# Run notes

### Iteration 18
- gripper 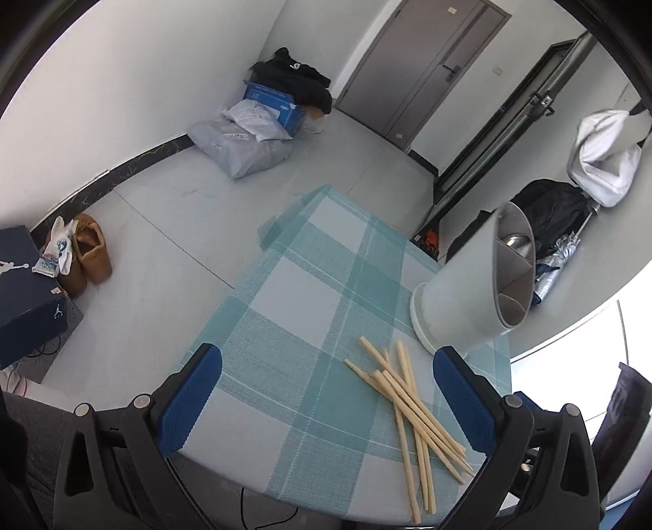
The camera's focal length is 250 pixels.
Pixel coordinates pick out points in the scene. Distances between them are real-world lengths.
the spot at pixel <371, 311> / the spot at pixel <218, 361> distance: 20cm.
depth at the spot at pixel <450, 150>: 202cm.
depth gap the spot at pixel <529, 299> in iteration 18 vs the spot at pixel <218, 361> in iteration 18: 13cm.

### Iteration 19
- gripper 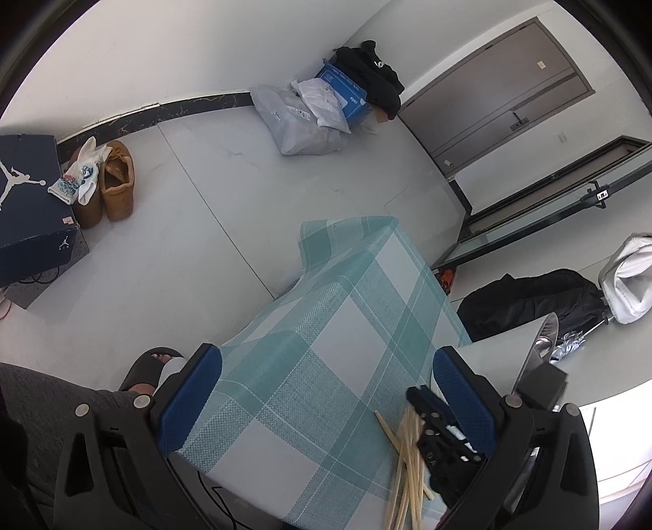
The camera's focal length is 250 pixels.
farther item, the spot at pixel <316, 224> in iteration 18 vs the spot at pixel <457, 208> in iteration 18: The spot at pixel <457, 208> in iteration 18.

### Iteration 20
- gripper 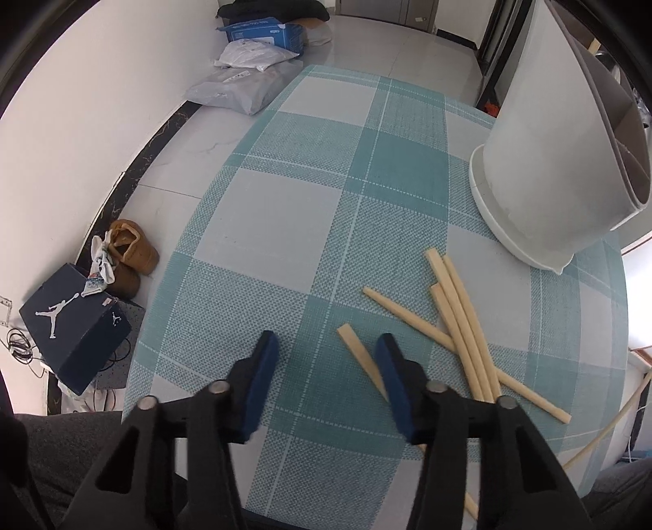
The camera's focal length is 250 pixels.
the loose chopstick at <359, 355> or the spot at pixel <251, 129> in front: The loose chopstick at <359, 355>.
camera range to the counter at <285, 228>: 15cm.
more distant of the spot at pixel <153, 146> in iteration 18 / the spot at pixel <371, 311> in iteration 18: The spot at pixel <153, 146> in iteration 18.
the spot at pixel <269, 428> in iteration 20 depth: 11cm.
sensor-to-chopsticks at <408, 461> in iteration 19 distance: 21cm.
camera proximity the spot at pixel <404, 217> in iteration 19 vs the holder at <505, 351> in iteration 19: The holder at <505, 351> in iteration 19.
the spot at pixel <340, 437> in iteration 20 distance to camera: 11cm.
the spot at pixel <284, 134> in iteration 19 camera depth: 82cm.
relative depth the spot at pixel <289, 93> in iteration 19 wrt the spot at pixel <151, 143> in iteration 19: 29cm.
